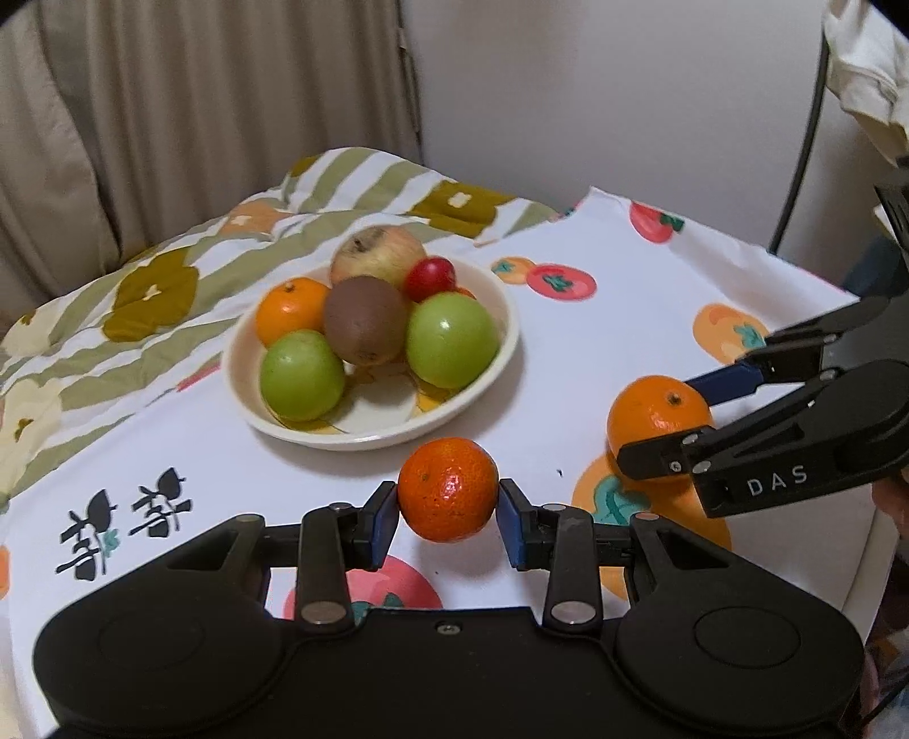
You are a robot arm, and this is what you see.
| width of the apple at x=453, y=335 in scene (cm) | 5.2 |
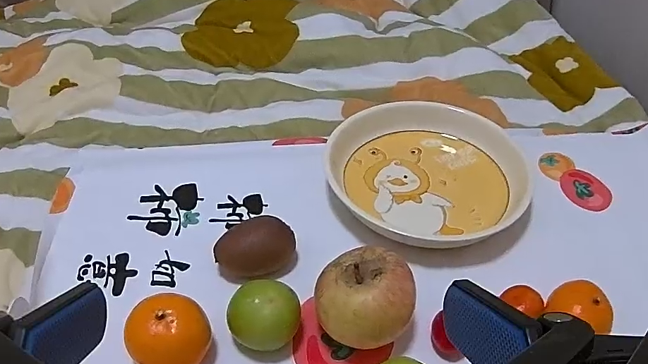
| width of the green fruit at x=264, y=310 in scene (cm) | 5.1 |
